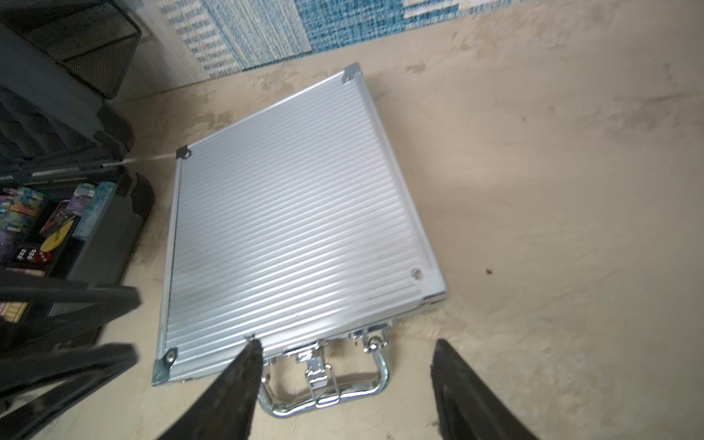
gripper-frame offset to the handle seen at (326, 396): Left: 0.02 meters / down: 0.11 meters / forward: 0.05 meters
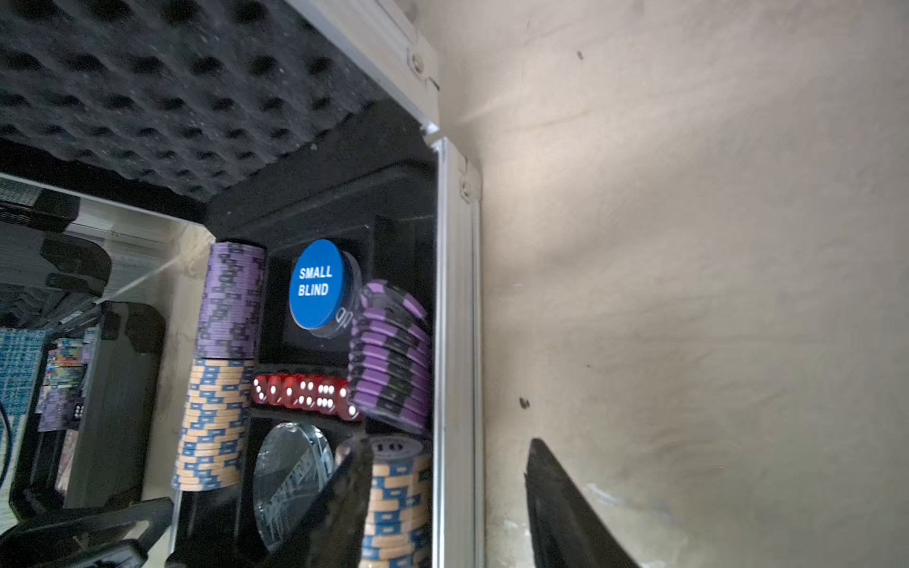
gripper-frame offset to the blue button seen at (317, 279): Left: 0.07 meters / up: 0.01 meters / forward: 0.09 meters
